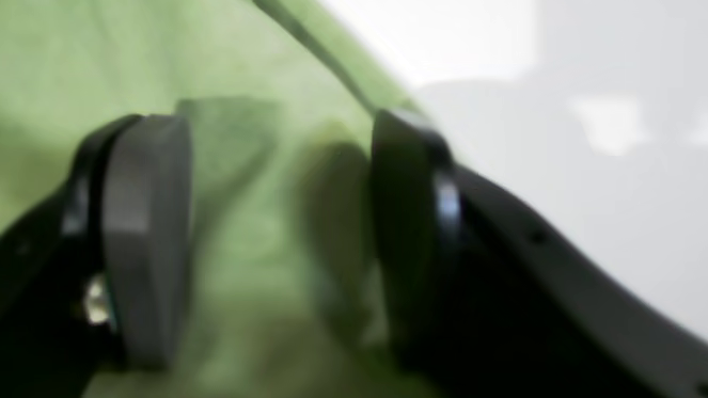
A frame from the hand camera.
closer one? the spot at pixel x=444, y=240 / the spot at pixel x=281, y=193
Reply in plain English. Pretty sure it's the spot at pixel x=444, y=240.
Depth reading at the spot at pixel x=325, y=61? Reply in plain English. 12.9 centimetres or so.
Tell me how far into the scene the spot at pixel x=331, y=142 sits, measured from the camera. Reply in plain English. It's 12.4 centimetres away.
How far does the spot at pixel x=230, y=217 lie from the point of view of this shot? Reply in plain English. About 12.2 centimetres from the camera.
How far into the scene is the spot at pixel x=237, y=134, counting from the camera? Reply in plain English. It's 12.2 centimetres away.
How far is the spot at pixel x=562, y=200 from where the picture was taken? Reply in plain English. It's about 11.9 centimetres away.
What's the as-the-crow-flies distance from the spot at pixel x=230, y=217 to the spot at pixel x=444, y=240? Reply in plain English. I'd say 5.4 centimetres.
